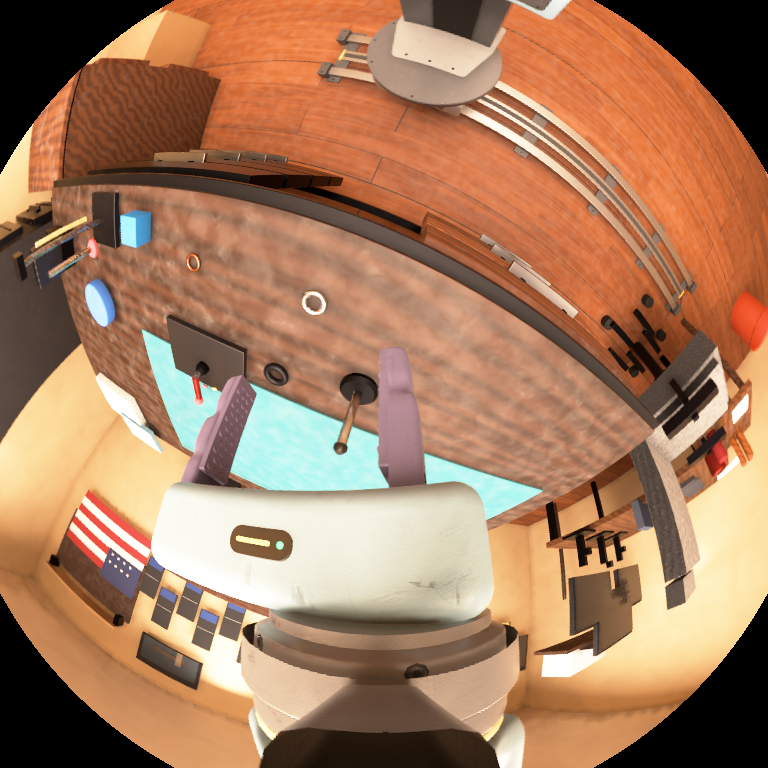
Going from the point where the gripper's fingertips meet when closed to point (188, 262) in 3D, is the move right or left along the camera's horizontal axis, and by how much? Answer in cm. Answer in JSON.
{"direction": "left", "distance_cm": 34.3}

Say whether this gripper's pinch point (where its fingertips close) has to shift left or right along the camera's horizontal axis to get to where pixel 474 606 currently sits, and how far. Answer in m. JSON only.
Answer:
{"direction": "right", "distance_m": 0.018}

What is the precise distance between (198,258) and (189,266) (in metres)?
0.03

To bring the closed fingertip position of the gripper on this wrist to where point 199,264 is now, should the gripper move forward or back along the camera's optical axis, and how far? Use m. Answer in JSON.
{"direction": "forward", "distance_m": 0.223}

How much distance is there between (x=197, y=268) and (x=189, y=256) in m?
0.03

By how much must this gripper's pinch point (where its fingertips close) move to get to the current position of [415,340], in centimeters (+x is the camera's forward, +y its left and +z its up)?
(27.9, -4.9, 5.7)

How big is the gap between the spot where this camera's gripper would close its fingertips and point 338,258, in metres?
0.27

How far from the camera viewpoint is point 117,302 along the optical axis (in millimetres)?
420

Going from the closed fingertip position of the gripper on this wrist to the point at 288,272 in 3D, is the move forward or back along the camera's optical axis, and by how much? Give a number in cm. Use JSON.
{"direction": "forward", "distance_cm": 23.0}

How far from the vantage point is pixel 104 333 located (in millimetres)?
509

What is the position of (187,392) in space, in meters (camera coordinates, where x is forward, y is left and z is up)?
(0.589, 0.544, -0.024)

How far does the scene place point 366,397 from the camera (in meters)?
0.47

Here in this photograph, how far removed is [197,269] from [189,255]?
0.102 feet

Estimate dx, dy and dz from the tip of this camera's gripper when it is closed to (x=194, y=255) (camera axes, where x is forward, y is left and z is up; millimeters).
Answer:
(210, 321, 208)

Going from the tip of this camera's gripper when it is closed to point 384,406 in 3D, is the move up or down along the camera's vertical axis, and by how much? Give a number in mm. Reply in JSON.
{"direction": "down", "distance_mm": 17}

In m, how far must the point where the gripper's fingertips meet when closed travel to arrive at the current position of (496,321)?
0.30

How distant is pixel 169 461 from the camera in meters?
1.89

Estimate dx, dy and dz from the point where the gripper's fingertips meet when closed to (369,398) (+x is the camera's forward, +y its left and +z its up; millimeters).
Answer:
(355, 25, -36)

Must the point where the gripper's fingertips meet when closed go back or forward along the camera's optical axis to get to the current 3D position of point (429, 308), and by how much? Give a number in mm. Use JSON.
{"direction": "forward", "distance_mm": 240}

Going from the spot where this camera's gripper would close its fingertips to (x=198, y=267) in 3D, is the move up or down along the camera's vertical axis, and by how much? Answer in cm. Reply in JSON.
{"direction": "up", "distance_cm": 19.1}
